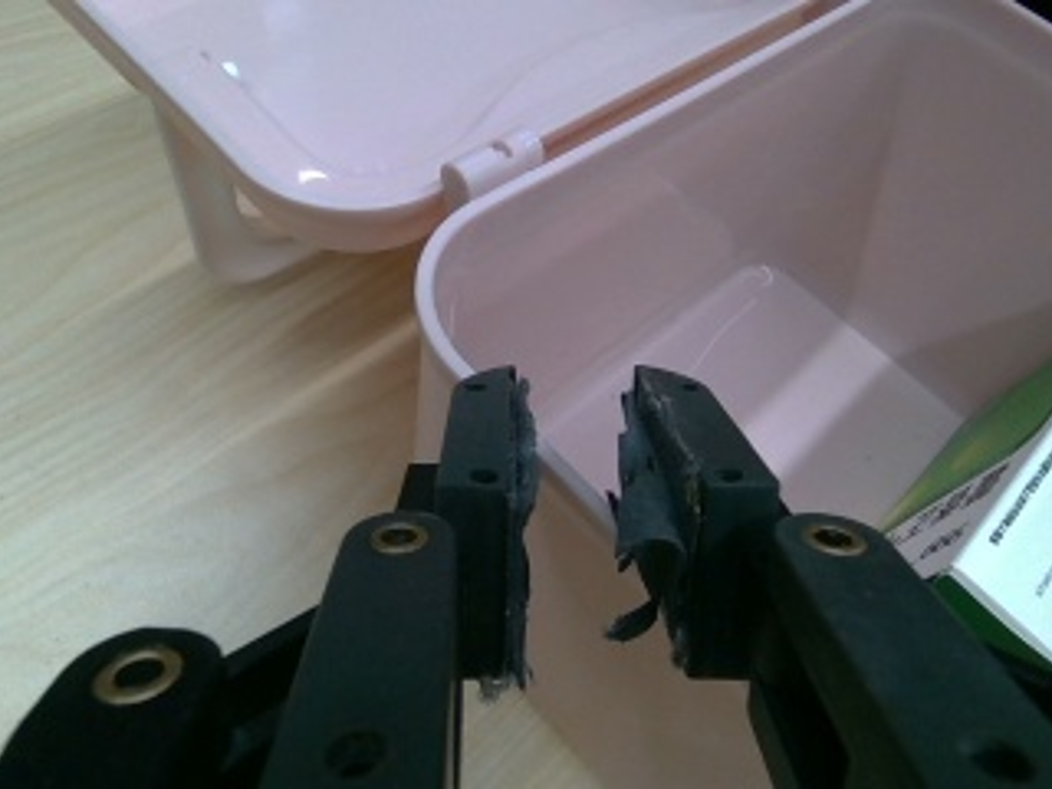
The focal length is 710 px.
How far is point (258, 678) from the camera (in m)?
0.066
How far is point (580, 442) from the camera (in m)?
0.254
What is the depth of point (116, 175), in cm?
28.3
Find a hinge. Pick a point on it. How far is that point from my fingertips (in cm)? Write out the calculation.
Where the fingertips would meet: pixel (580, 435), depth ≈ 11.2 cm
Hinge: pixel (491, 159), depth ≈ 12.5 cm
Ahead = object depth − fingertip depth = 12.5 − 11.2 = 1.3 cm
Right of the fingertips ≈ -1.4 cm
Down from the fingertips ≈ -4.8 cm
Total distance = √(ahead² + right² + down²) = √(1.3² + (-1.4)² + (-4.8)²) = 5.2 cm
